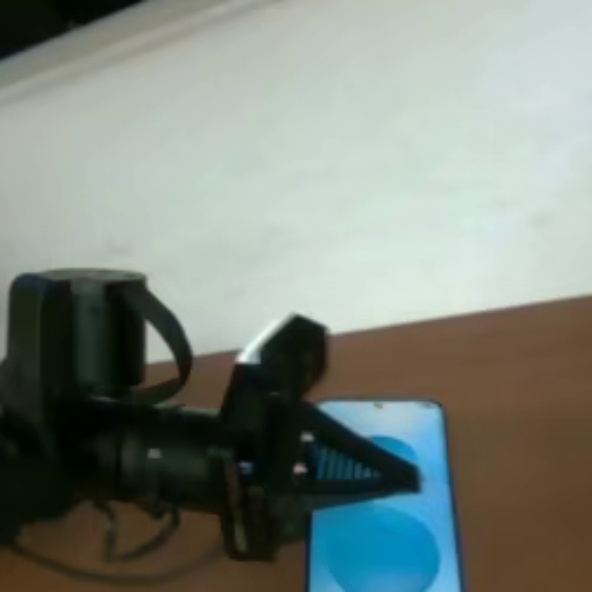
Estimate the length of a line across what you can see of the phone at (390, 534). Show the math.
Real size ≈ 7.3 cm
Opposite edges: (311, 534), (456, 534)
Apparent size = 456 - 311 = 145 px
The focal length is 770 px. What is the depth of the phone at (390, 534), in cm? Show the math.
Depth = focal length * real size / apparent size = 770 * 7.3 / 145 = 38.8 cm
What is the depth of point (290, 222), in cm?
79.2
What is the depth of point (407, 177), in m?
0.724
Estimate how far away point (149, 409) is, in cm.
39.9
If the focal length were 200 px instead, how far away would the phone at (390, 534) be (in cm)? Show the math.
Depth = focal length * real size / apparent size = 200 * 7.3 / 145 = 10.1 cm
